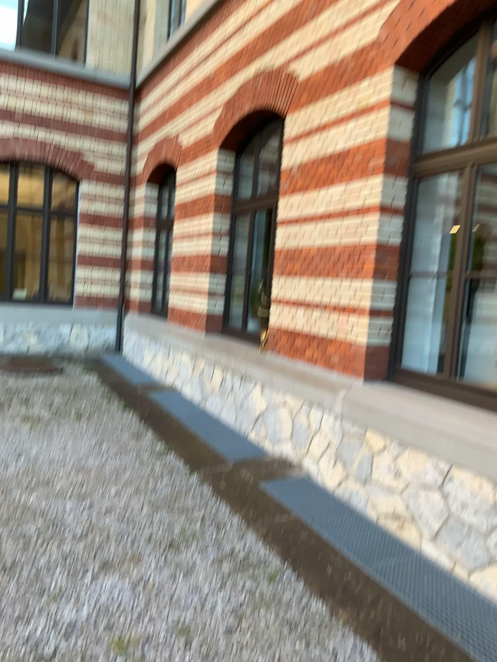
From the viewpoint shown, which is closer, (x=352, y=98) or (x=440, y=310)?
(x=440, y=310)

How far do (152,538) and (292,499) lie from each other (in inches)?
42.6

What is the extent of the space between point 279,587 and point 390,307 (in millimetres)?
2192

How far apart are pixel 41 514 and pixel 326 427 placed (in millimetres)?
2232

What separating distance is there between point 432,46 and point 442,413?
2630mm

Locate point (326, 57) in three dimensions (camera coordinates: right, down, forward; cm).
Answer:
(69, -233, 477)

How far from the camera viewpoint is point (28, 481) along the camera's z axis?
394cm

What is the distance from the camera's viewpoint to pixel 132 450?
15.4 feet

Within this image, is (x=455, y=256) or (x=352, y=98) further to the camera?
(x=352, y=98)

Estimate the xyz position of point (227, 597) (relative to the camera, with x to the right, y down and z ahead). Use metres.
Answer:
(-0.10, 1.38, 2.75)

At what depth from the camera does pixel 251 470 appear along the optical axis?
14.4 ft

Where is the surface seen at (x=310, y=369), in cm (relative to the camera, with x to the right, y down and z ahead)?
(55, 40, 480)

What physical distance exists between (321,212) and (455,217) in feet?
4.20

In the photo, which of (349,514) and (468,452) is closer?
(468,452)

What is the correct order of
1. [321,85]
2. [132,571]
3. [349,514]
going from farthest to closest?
1. [321,85]
2. [349,514]
3. [132,571]

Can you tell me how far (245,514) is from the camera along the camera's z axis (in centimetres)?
367

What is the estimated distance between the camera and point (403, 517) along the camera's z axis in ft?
11.9

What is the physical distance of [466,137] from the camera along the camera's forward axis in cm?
372

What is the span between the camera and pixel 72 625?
2.44 meters

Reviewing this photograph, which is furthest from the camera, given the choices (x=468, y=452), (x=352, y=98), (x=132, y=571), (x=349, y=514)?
(x=352, y=98)

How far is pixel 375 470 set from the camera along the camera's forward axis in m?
3.92

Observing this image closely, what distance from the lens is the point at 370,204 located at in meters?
4.26

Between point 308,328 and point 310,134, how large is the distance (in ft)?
5.73
